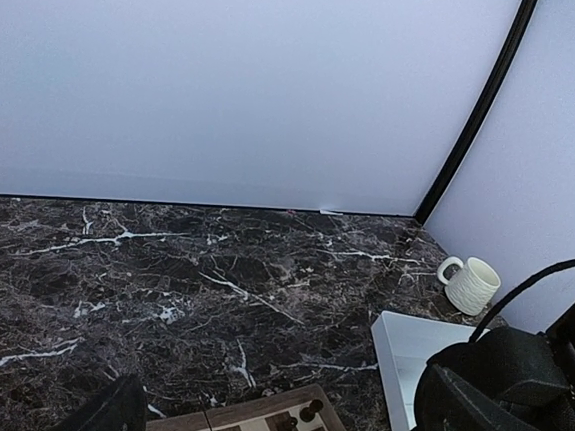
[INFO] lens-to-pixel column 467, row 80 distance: 74.3cm
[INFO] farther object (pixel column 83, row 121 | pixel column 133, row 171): pixel column 133, row 171
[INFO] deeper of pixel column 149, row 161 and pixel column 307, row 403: pixel column 149, row 161
